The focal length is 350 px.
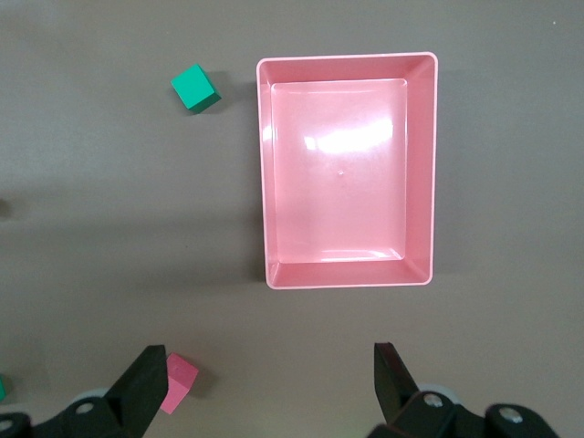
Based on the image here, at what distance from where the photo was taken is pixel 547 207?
58.6 cm

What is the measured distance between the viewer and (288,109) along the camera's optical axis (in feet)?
1.865

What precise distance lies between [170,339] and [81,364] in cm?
17.8

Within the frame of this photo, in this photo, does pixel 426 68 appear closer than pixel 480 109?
Yes

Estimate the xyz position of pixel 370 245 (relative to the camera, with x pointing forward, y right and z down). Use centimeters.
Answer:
(60.3, 12.9, 4.2)

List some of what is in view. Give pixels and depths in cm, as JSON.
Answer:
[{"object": "pink tray", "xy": [346, 274], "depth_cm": 55.4}]

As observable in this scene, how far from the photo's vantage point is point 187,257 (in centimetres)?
61.4

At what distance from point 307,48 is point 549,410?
77.3 centimetres

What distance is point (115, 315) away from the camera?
634 millimetres

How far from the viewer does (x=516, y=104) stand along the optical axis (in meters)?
0.560

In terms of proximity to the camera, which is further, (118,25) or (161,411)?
(161,411)

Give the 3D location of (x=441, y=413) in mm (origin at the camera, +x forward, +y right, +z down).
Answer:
(98, 41, 54)

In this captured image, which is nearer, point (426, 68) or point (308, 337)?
point (426, 68)

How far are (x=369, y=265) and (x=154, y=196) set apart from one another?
0.378m

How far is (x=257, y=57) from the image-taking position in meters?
0.557

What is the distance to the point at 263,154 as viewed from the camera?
0.489 meters

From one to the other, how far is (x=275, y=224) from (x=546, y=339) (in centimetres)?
52.5

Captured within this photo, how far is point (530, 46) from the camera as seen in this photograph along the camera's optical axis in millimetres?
545
